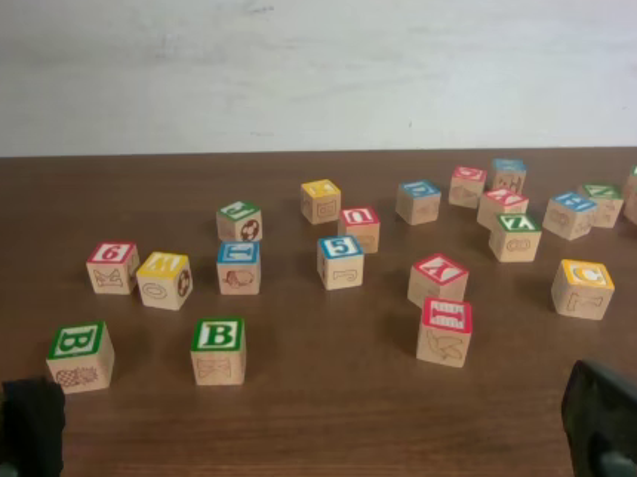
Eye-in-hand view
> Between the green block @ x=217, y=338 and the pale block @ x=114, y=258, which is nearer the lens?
green block
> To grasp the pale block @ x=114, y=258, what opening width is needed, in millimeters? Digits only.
36
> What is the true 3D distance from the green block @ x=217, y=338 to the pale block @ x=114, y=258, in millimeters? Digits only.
126
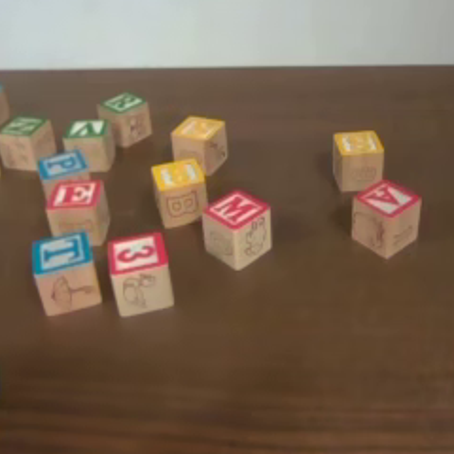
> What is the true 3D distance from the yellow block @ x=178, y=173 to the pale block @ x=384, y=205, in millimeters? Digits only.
135
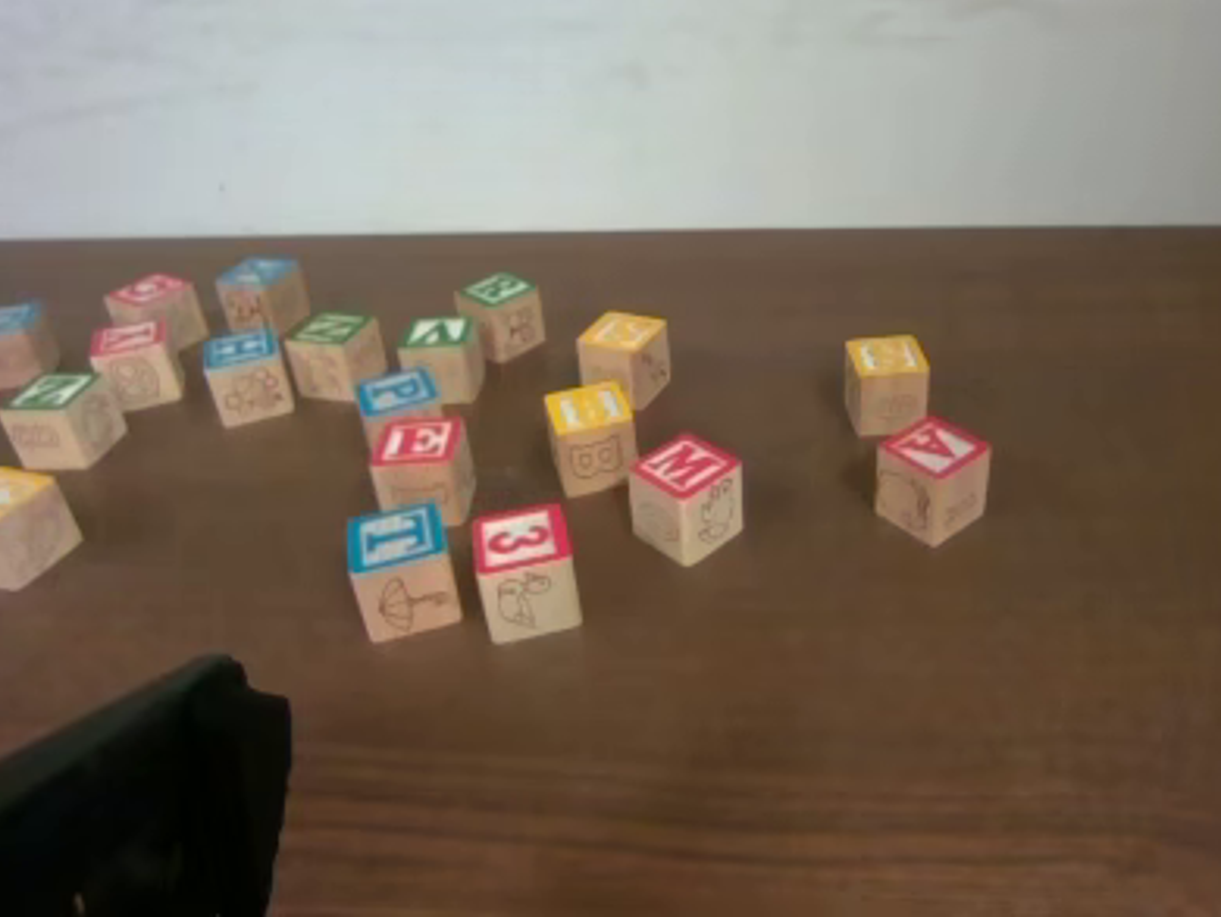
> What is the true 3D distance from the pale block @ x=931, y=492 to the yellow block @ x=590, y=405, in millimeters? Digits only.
137
